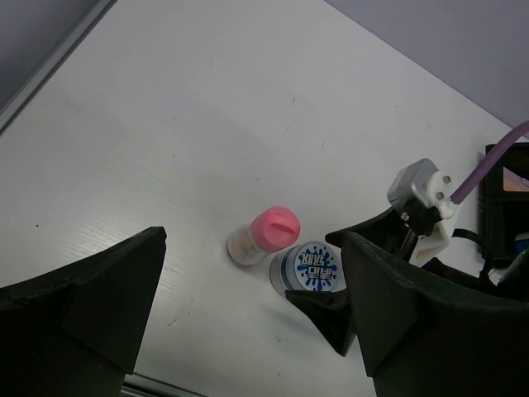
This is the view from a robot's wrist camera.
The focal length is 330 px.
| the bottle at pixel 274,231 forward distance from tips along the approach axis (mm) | 91 |
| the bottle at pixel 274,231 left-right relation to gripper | right |
